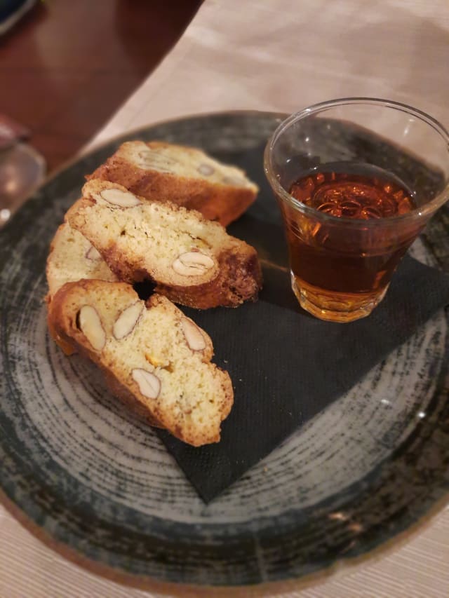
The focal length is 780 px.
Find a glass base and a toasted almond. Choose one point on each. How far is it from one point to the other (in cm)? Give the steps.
Glass base: at (336, 303), depth ≈ 33.0 cm
Toasted almond: at (192, 263), depth ≈ 33.1 cm
Gap in the image plane ≈ 6.3 cm
Depth gap = 33.1 - 33.0 = 0.1 cm
Straight-line distance = √(gap in the image plane² + depth gap²) = √(6.3² + 0.1²) = 6.3 cm
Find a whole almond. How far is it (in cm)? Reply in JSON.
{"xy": [92, 327], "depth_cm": 31.0}
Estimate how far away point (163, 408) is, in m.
0.30
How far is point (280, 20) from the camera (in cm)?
36.6
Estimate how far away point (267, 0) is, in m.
0.36
